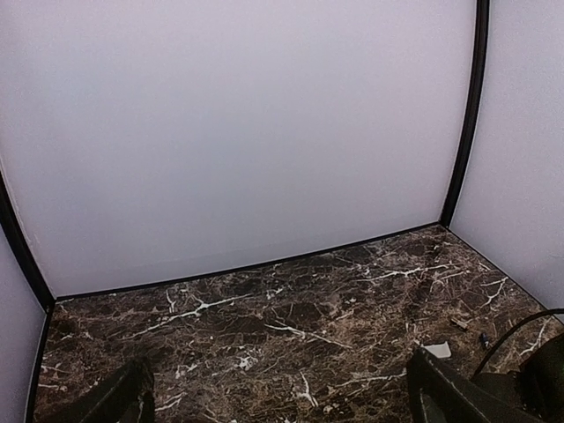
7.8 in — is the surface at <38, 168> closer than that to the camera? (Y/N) N
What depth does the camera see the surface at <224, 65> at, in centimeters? About 50.4 cm.
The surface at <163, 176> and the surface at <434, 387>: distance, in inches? About 22.5 in apart.
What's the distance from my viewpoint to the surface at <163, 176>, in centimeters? Somewhere near 56.3 cm.
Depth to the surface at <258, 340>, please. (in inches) 20.4 in from the camera.
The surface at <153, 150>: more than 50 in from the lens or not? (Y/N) N
